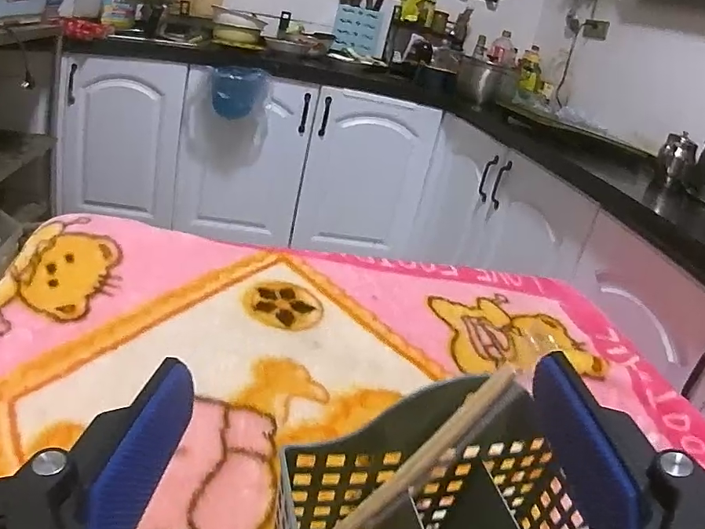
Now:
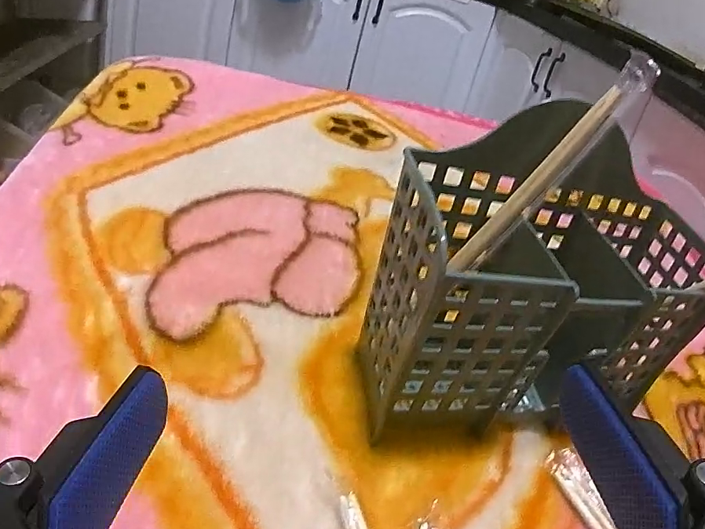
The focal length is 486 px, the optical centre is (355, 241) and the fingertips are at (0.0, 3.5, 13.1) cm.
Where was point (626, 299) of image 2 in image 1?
out of view
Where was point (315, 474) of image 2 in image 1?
out of view
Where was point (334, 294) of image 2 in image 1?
[248, 520]
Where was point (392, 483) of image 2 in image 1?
out of view
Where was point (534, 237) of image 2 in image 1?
[415, 516]
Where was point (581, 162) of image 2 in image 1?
[472, 438]
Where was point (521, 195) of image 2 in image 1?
[404, 475]
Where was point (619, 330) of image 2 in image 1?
out of view
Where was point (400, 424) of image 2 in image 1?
out of view
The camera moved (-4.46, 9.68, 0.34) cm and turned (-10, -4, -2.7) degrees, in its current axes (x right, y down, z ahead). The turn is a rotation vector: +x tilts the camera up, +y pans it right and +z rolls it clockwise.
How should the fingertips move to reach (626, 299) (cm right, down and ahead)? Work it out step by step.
In image 1: out of view, so can't triangulate
Depth by eye ≈ 20.5 cm
Right of the camera ≈ 12.9 cm
Down from the camera ≈ 2.8 cm
Offset = (right, down, depth) − fingertips = (12.9, 2.8, 20.5) − (0.0, 3.5, 13.1) = (12.9, -0.7, 7.4) cm
Is that point where the fingertips would close? no
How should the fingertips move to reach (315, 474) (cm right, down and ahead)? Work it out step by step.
In image 1: out of view, so can't triangulate
Depth by eye ≈ 20.2 cm
Right of the camera ≈ -1.8 cm
Down from the camera ≈ 10.6 cm
Offset = (right, down, depth) − fingertips = (-1.8, 10.6, 20.2) − (0.0, 3.5, 13.1) = (-1.8, 7.1, 7.1) cm
Is that point where the fingertips would close? no
